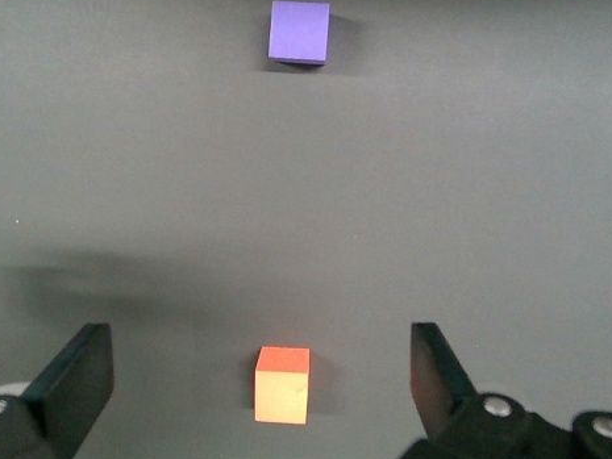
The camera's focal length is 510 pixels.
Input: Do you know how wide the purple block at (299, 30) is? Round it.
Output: about 6 cm
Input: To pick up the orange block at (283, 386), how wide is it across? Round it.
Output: about 6 cm
